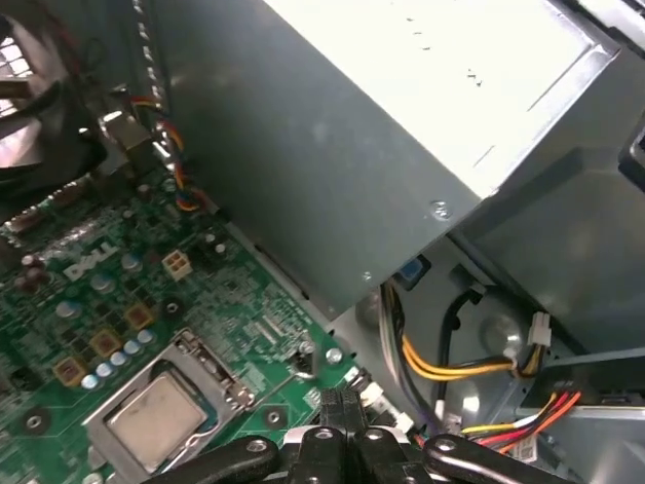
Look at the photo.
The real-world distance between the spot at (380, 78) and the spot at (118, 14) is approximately 12.5 centimetres.
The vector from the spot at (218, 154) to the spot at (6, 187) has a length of 8.4 centimetres.
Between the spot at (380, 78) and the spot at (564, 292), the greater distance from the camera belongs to the spot at (564, 292).
